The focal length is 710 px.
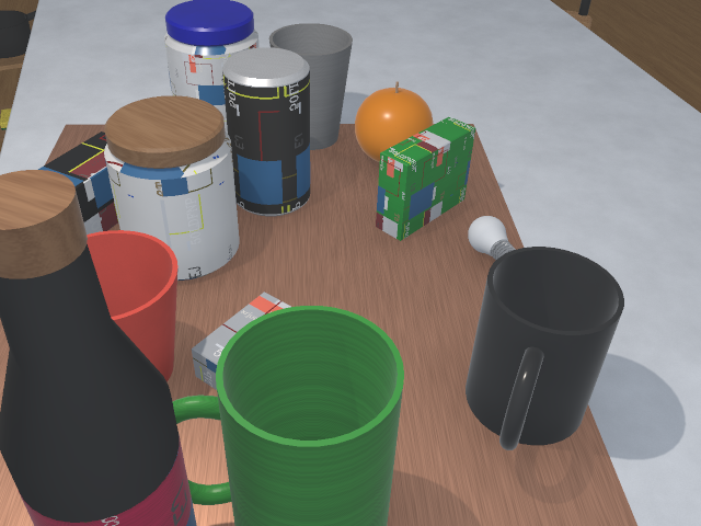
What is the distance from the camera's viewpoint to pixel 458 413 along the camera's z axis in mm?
436

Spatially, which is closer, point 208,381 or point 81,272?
point 81,272

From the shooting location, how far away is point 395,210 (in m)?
0.56

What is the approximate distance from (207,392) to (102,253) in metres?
0.11

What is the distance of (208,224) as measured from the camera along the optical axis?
19.61 inches

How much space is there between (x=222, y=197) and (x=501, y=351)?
225 millimetres

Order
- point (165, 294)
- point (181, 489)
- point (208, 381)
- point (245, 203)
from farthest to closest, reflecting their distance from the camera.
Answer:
point (245, 203), point (208, 381), point (165, 294), point (181, 489)

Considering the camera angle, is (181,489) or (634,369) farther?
(634,369)

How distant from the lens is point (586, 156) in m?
0.69

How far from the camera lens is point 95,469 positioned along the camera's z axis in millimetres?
234

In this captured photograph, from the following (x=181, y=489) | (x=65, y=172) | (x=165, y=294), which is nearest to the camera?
(x=181, y=489)

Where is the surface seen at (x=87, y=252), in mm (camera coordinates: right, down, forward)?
(-79, -3, 212)

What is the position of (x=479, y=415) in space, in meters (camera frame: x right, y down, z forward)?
(0.078, 0.093, 0.430)

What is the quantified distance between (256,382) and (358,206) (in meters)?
0.28

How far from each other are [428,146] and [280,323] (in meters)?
0.26

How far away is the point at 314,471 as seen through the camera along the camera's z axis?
11.28 inches

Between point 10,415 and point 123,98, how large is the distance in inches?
22.84

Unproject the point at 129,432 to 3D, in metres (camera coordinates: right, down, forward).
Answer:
(-0.074, 0.057, 0.238)

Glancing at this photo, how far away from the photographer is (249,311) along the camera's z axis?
462mm

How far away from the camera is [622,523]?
38.2 cm

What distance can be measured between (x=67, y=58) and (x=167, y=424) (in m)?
0.69

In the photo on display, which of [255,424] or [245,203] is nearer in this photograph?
[255,424]

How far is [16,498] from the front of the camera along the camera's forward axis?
0.38 metres
